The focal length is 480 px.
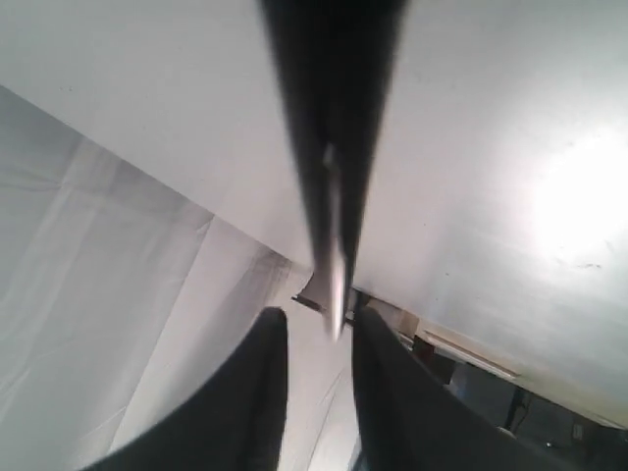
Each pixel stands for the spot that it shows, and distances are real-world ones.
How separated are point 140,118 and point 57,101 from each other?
0.131 meters

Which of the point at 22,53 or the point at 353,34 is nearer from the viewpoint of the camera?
the point at 353,34

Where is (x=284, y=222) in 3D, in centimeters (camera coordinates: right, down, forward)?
(-2.8, 0.8, 45.5)

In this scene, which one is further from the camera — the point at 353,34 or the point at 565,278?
the point at 565,278

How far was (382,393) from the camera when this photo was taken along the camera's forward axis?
0.091 metres

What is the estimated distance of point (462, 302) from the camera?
43.5 centimetres

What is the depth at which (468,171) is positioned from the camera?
0.153 metres

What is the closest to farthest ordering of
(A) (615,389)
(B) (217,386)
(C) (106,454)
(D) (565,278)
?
(C) (106,454)
(B) (217,386)
(D) (565,278)
(A) (615,389)

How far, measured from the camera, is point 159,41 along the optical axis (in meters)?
0.164

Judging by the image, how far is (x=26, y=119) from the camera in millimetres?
520

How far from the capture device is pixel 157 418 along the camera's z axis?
0.072 m

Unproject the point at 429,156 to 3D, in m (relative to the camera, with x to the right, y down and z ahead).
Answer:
(0.037, -0.018, 0.155)

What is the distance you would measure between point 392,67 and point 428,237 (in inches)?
6.15

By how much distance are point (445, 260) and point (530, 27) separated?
22.4cm

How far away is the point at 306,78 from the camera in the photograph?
0.467ft

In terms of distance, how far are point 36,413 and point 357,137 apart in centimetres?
65.1

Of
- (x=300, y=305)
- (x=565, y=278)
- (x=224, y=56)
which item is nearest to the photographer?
(x=224, y=56)

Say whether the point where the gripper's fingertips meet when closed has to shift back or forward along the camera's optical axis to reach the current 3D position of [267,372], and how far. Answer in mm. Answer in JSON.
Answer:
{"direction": "back", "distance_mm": 23}

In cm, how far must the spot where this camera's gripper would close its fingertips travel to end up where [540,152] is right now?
7.3

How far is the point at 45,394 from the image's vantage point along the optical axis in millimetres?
628

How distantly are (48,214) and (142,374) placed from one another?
12.91 inches

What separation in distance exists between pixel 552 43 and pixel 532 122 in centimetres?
2.8

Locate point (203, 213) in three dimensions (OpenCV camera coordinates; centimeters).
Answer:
(-18.0, 0.0, 79.2)

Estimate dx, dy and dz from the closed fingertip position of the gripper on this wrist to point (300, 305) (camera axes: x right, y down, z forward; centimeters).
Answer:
(-3.1, 18.4, 101.1)

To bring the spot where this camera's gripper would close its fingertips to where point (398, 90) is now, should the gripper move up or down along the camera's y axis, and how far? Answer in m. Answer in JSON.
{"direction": "up", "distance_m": 0.063}

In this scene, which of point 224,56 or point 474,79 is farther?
point 224,56

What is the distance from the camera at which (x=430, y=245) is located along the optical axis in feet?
0.901
